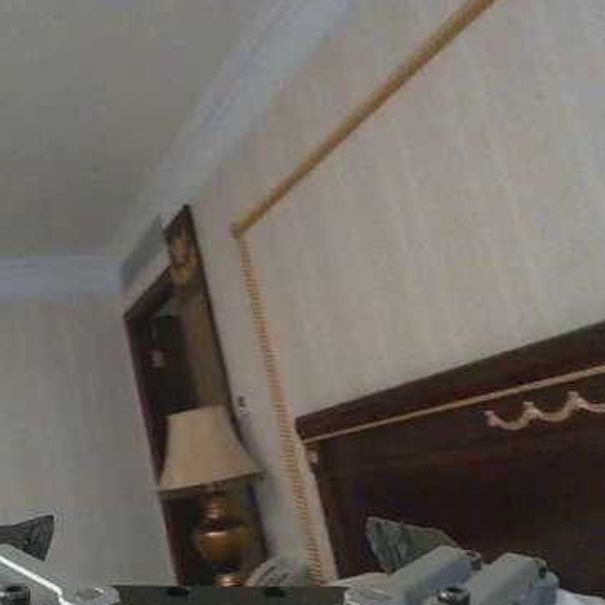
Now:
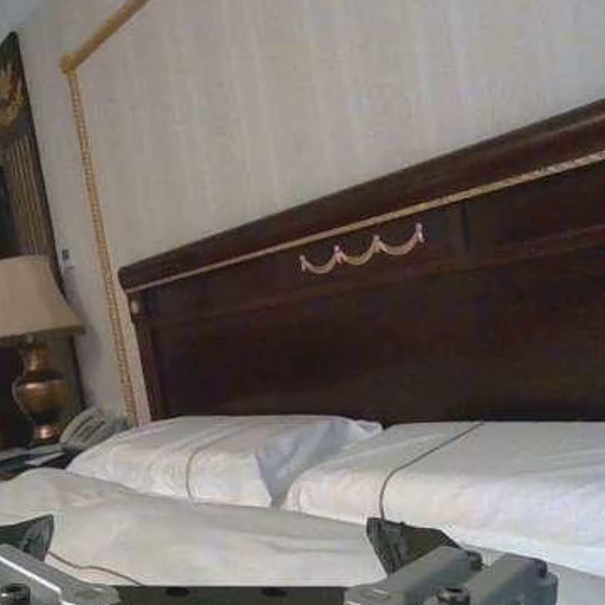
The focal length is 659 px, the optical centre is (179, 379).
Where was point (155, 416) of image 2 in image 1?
[339, 566]
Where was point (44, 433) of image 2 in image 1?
[226, 582]
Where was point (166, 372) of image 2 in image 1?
[350, 524]
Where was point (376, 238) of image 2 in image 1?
[574, 395]
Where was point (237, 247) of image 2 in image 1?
[417, 401]
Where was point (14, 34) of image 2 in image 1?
[187, 206]
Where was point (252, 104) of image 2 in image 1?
[422, 261]
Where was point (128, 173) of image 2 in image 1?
[299, 327]
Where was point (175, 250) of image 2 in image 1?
[352, 403]
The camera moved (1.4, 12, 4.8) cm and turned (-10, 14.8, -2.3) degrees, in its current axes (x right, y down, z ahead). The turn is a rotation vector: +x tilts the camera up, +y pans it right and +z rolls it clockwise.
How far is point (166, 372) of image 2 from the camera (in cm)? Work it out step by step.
Same point in image 1: (350, 524)
Lens distortion: small
With the camera's turn undone = (350, 524) rotated by (10, -14.8, 2.3) degrees = (171, 407)
Disparity in y = 407 - 372 = 35 px
Pixels from centre = 407 - 379 = 28 px
Depth = (focal length × move down - pixels from centre × move ahead) / disparity = (659 × 12 - 28 × 4.8) / 35 = (7908 - 134.4) / 35 = 7773.6 / 35 = 222.1 cm
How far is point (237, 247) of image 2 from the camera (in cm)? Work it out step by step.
Same point in image 1: (417, 401)
Lens distortion: small
With the camera's turn undone = (417, 401) rotated by (10, -14.8, 2.3) degrees = (239, 293)
Disparity in y = 293 - 247 = 46 px
Pixels from centre = 293 - 379 = -86 px
Depth = (focal length × move down - pixels from centre × move ahead) / disparity = (659 × 12 - (-86) × 4.8) / 46 = (7908 - (-412.8)) / 46 = 8320.8 / 46 = 180.9 cm
